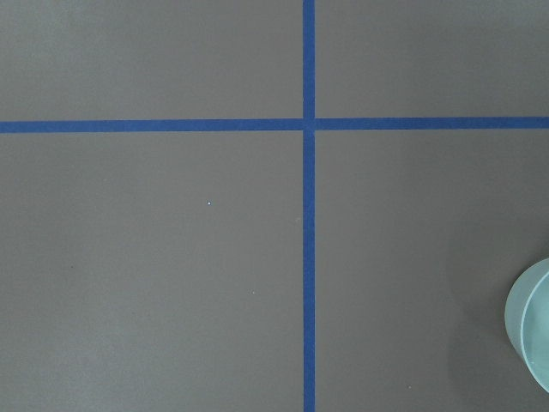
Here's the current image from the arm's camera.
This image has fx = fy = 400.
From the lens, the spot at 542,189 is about 33.6 cm away.
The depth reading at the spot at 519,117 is 33.4 cm.
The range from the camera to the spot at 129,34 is 34.2 cm.
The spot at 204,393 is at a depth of 35.2 cm.
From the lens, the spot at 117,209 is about 34.8 cm away.
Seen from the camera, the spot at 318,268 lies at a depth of 34.4 cm.
